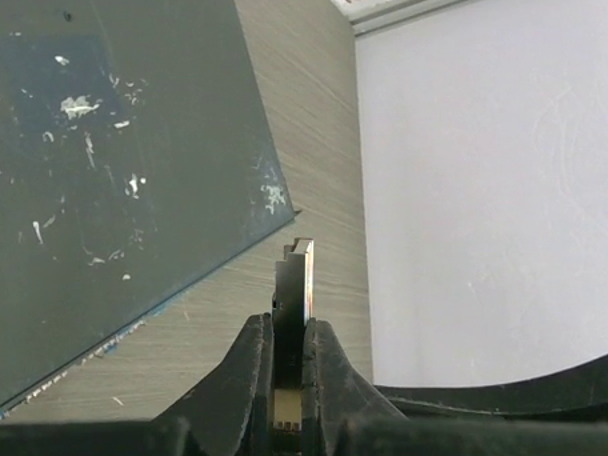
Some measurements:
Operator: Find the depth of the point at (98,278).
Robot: Roughly 0.334 meters from the viewpoint.
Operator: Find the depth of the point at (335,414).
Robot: Roughly 0.083 meters from the viewpoint.
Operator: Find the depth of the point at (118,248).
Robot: Roughly 0.352 meters from the viewpoint.
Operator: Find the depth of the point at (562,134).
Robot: Roughly 0.745 meters from the viewpoint.
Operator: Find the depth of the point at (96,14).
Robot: Roughly 0.370 meters from the viewpoint.
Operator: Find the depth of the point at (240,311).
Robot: Roughly 0.523 meters from the viewpoint.
